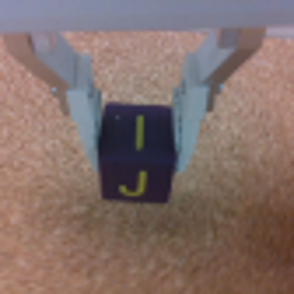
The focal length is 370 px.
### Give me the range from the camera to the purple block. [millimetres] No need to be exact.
175 millimetres

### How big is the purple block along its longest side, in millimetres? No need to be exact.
53 millimetres

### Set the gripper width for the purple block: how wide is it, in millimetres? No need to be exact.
35 millimetres

